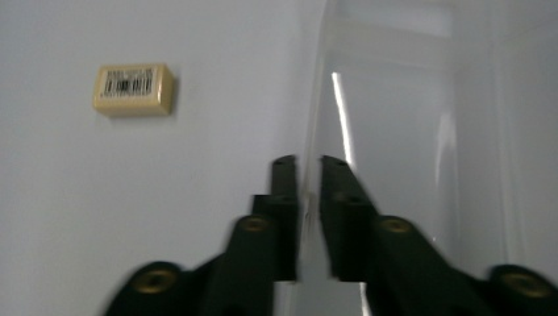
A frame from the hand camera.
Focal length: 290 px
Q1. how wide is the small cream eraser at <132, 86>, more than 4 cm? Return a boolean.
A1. False

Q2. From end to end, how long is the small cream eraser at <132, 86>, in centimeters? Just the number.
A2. 3.5

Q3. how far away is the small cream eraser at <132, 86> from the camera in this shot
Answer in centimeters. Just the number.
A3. 13.3

